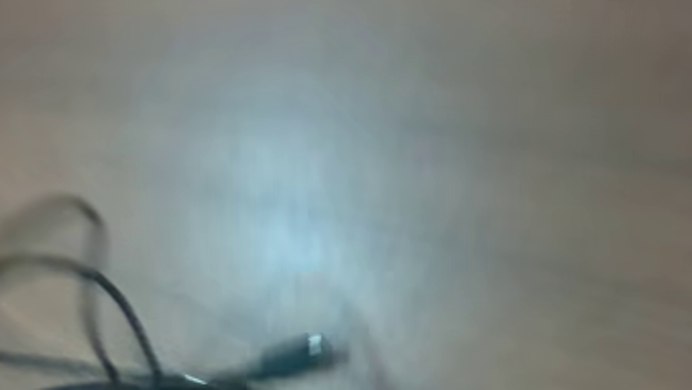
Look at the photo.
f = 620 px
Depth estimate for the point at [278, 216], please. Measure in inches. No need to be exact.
10 inches
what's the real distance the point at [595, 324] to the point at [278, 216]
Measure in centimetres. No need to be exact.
13 centimetres
